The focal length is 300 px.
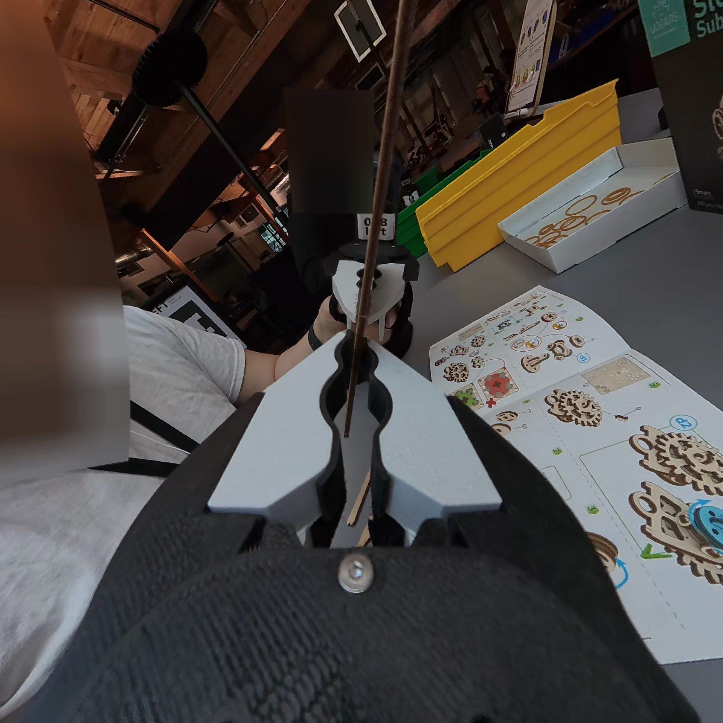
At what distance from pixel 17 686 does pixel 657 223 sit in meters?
0.642

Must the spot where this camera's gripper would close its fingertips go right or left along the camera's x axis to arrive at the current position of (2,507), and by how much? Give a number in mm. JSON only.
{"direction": "left", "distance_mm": 277}

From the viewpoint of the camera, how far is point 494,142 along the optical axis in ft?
3.341

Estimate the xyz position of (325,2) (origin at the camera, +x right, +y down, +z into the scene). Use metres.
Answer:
(-0.436, -4.395, 3.713)

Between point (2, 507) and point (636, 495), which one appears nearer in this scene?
point (636, 495)

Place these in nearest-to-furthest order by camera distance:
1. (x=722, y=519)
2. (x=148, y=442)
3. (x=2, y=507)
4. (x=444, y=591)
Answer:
(x=444, y=591) < (x=722, y=519) < (x=2, y=507) < (x=148, y=442)

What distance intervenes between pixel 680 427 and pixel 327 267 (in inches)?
10.38

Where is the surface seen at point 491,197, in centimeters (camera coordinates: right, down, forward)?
(19.6, -24.7, 45.7)

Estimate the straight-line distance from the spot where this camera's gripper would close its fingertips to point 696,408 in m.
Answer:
0.185

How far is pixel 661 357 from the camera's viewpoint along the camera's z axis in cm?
19.6

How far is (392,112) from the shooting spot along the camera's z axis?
71mm

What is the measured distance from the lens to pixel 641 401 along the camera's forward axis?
0.180m

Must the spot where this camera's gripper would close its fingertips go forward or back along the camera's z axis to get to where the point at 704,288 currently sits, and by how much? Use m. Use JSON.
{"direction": "forward", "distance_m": 0.059}

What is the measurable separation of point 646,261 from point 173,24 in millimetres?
4492

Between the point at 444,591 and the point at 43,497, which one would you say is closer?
the point at 444,591

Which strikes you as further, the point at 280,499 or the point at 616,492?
the point at 616,492

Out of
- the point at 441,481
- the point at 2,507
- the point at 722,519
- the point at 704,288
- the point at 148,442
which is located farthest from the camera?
the point at 148,442

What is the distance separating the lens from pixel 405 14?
0.202ft

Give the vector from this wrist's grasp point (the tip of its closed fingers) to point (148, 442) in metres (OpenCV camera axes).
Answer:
(-0.236, 0.103, 0.185)

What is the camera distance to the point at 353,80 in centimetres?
485.6

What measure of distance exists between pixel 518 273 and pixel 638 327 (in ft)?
0.620

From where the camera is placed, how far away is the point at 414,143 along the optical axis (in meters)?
4.862

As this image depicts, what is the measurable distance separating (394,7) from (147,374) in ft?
18.966

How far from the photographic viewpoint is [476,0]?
4.384 m

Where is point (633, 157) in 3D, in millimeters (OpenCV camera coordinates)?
(354, -264, 394)

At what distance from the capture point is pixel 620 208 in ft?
0.966

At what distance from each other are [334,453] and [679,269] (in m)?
0.318
